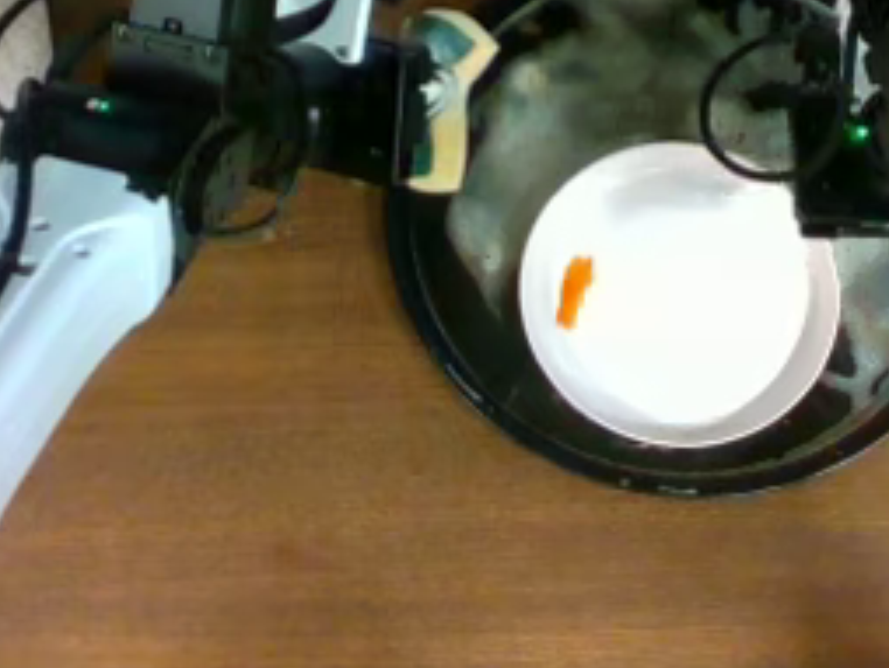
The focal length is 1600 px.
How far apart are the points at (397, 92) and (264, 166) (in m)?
0.070
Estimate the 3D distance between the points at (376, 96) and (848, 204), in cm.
24.3
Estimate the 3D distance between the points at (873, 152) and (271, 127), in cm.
28.5
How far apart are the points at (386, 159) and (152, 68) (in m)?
0.134
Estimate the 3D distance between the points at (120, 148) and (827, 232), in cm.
38.5
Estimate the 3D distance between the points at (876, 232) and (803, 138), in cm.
6.2
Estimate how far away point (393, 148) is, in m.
0.739
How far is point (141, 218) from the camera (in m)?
0.568
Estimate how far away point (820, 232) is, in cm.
81.9
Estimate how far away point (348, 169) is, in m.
0.755
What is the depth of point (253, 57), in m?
0.718
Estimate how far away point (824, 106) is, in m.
0.813
